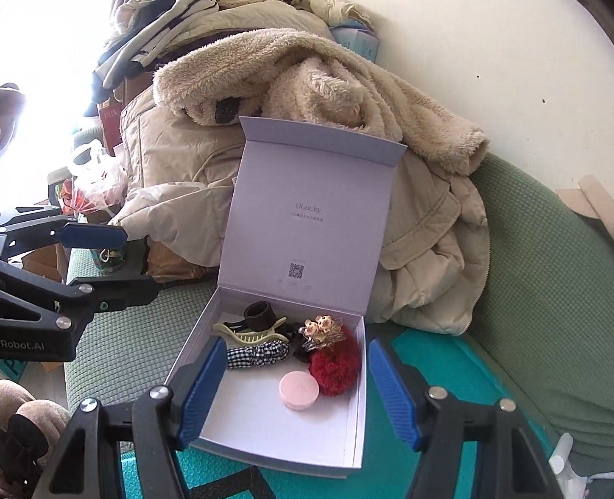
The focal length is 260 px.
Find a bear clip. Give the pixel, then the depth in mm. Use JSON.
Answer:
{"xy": [320, 327], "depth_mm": 315}

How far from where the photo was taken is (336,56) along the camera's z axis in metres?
0.32

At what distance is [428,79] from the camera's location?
21.34 inches

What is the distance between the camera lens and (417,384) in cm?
7.8

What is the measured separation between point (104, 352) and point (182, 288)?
18.7 cm

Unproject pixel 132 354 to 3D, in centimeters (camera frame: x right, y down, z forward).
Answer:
(-25.7, 15.0, 29.6)

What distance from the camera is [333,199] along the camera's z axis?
0.36 m

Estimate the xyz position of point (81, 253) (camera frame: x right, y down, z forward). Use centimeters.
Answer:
(-52.4, -0.4, 43.8)

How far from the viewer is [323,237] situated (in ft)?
1.19

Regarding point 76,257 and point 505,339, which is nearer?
point 505,339

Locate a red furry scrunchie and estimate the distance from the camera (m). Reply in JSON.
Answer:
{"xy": [337, 365], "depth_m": 0.295}

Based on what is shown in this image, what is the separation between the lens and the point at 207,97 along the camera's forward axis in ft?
1.04

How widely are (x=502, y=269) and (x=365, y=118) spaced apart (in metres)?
0.37

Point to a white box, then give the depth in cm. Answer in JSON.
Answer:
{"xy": [282, 435], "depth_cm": 25.1}

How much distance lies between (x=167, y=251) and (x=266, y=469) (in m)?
0.39

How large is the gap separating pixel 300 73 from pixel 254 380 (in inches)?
16.85

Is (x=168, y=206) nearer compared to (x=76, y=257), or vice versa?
(x=168, y=206)

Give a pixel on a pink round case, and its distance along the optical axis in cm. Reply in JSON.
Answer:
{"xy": [299, 388], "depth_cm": 28.9}

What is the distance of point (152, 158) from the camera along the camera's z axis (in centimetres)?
37.7

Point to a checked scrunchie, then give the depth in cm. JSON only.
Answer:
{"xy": [256, 354], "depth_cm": 31.6}

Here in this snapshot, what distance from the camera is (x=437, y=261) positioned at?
39.7 cm

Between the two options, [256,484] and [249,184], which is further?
[249,184]

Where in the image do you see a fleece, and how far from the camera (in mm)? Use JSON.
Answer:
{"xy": [320, 74], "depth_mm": 292}
